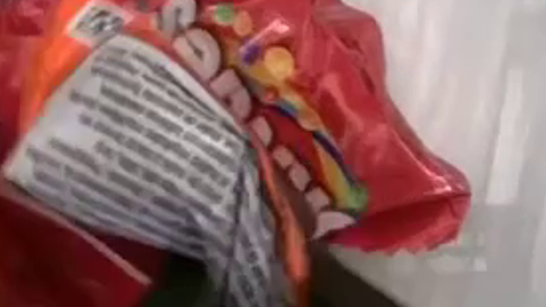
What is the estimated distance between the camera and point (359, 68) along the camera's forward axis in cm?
11.4

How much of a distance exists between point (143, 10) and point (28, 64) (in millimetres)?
22

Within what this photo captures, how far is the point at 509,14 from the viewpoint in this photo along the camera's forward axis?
0.130m

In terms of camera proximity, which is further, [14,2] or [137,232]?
[14,2]

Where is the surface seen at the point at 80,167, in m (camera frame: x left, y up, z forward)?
(0.029, -0.002, 0.094)

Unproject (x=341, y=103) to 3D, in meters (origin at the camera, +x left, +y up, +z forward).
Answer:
(-0.011, 0.008, 0.112)

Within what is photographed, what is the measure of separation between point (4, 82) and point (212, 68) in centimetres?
3.7

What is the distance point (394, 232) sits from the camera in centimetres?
11.4

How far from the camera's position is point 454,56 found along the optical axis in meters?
0.129

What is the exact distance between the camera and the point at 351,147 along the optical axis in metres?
0.112

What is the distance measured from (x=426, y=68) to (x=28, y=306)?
3.36 inches

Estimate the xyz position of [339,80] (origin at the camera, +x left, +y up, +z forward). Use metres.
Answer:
(-0.011, 0.012, 0.113)

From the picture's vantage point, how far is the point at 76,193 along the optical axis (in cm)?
9.4

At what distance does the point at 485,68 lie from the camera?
130 millimetres

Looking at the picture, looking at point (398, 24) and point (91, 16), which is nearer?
point (91, 16)

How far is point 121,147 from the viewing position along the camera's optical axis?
0.308 feet

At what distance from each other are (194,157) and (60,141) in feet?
0.068

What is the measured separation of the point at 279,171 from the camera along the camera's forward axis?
110 mm

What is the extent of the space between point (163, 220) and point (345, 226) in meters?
0.034
